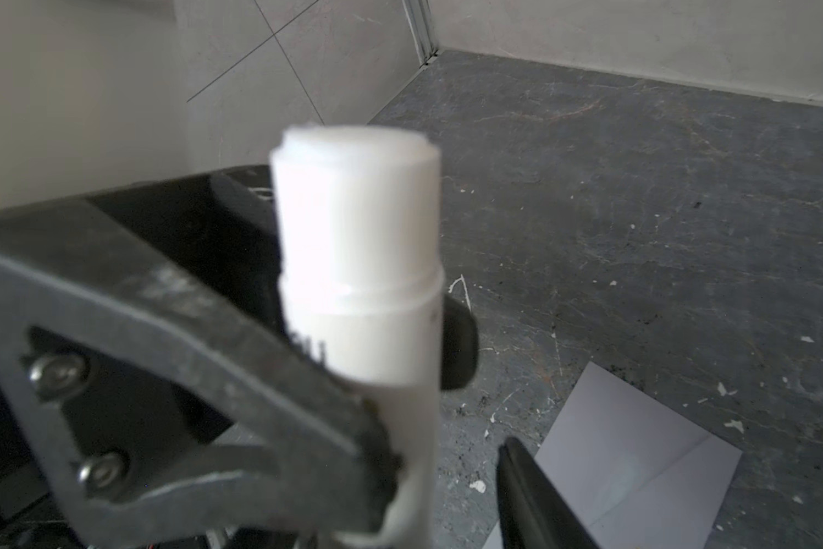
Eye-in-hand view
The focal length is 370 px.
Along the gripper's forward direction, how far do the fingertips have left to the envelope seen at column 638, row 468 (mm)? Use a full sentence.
The along-axis distance from the fingertips to the envelope seen at column 638, row 468 works out to 112 mm.
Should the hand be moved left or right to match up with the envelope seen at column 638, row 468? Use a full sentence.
To line up with the envelope seen at column 638, row 468, the gripper must shift right.
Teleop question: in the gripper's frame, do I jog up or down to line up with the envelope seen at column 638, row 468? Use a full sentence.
In the end effector's frame, pointing straight at the envelope seen at column 638, row 468 requires the gripper to move down.
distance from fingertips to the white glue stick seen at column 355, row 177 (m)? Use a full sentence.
Measured from the fingertips, the white glue stick seen at column 355, row 177 is 0.077 m away.
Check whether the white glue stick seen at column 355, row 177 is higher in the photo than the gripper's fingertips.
Yes.
